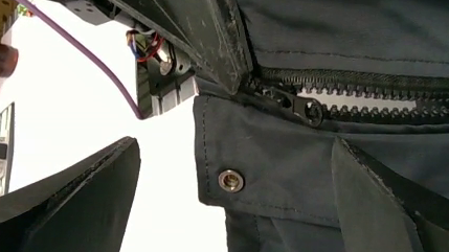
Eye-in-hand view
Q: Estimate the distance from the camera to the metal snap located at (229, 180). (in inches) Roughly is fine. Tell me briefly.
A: 7 inches from the camera.
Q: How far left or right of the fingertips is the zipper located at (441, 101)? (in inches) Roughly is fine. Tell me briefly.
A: 3 inches to the right or so.
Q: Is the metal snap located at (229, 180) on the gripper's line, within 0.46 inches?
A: no
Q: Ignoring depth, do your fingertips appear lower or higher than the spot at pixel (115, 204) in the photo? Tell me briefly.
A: In the photo, the fingertips appear higher than the spot at pixel (115, 204).
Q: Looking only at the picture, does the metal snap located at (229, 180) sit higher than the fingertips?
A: No.
